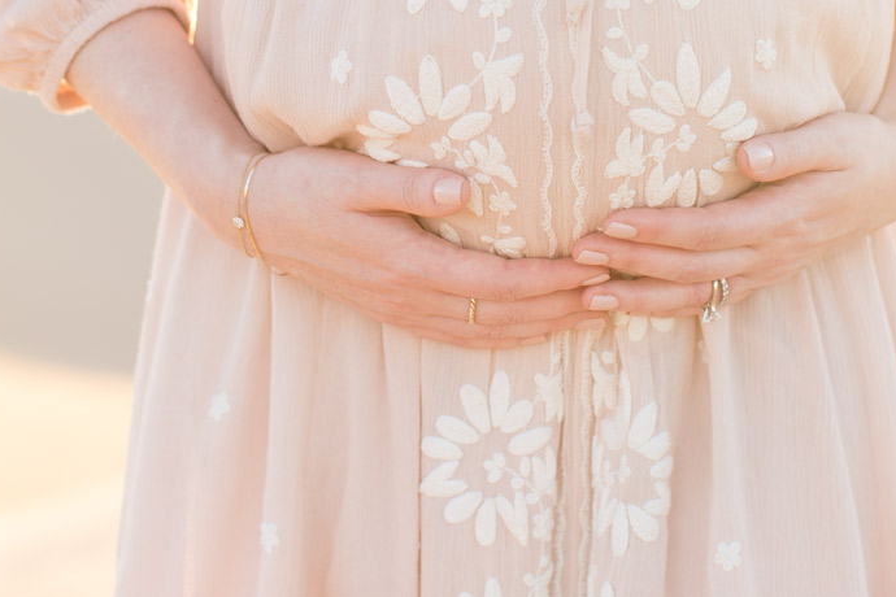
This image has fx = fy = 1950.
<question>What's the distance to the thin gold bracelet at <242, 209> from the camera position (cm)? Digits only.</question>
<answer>88.1</answer>
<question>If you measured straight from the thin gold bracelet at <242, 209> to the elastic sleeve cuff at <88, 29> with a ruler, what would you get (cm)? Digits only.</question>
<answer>13.0</answer>
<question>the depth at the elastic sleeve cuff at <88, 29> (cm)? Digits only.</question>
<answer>94.0</answer>
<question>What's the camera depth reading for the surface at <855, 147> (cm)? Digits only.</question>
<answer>89.3</answer>
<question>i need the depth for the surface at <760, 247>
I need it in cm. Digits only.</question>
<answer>87.4</answer>
